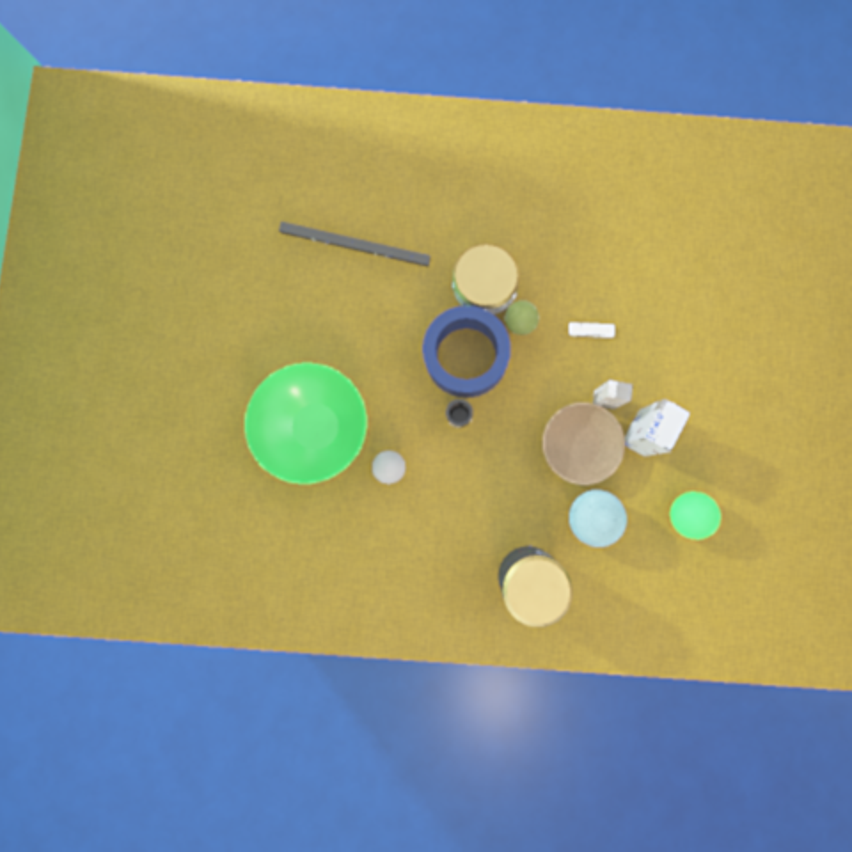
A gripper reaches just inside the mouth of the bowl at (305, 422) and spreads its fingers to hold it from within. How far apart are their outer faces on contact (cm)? ~14.2 cm
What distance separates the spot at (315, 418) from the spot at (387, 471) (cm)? ~12.5 cm
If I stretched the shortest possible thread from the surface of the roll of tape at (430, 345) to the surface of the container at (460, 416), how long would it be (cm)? ~0.9 cm
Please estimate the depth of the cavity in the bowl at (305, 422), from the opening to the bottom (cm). ~4.5 cm
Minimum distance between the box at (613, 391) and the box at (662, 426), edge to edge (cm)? ~3.0 cm
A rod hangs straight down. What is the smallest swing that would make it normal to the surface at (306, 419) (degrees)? ~1°
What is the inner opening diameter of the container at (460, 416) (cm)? ~2.5 cm
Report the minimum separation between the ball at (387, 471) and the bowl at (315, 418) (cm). ~2.3 cm
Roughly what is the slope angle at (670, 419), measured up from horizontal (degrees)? ~0°
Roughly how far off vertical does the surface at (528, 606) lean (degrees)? ~90°
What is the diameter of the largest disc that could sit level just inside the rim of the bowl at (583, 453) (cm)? ~9.6 cm
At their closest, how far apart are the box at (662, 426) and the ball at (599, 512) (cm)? ~6.7 cm
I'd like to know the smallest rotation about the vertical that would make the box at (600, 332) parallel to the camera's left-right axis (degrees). ~3°
